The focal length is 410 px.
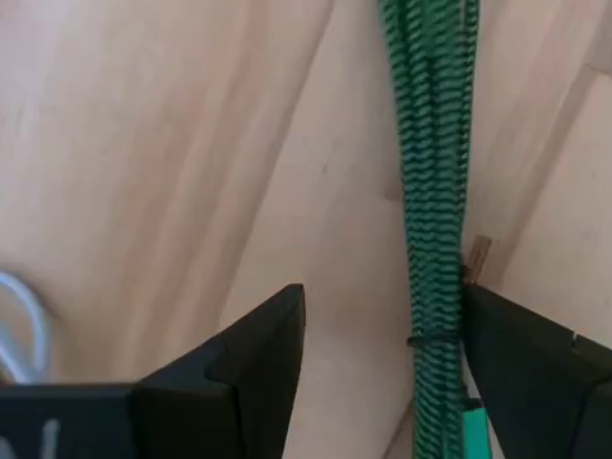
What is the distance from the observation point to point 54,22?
121 mm

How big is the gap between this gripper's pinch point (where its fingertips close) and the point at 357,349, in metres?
0.017

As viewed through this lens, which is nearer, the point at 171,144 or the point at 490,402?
the point at 490,402

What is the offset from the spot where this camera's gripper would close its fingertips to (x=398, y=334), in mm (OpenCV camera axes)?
(5, 9, 6)

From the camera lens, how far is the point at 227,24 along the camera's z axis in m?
0.114

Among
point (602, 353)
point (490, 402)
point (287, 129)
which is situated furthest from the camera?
point (287, 129)

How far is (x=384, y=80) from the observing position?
0.355 feet

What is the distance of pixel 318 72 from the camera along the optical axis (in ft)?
0.364

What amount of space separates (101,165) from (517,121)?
115mm

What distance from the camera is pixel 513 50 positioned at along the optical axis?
0.336 ft

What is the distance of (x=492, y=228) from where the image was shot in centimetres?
10.7

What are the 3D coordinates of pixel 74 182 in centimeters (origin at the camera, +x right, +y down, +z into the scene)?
(-6.5, -1.3, 12.4)

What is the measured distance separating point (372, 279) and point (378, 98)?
4.9 cm

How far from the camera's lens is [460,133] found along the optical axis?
0.100 metres

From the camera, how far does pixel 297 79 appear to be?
0.112 meters

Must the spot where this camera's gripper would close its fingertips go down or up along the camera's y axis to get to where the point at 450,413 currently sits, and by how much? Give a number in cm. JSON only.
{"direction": "down", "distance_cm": 2.8}

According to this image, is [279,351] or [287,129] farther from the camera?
[287,129]

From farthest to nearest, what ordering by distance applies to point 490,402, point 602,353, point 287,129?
point 287,129 > point 490,402 > point 602,353

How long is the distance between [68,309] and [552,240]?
13.9cm

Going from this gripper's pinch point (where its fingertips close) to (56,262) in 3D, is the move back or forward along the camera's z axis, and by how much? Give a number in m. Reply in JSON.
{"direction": "forward", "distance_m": 0.019}

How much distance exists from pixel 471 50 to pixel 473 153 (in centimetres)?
2.6

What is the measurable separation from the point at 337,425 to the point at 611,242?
0.091m

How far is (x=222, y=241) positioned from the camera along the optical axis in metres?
0.119

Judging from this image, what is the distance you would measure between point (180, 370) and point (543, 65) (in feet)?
0.360

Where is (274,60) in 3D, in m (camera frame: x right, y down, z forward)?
(-0.008, -0.045, 0.112)

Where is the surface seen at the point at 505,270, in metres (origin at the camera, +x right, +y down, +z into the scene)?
(0.054, 0.011, 0.107)
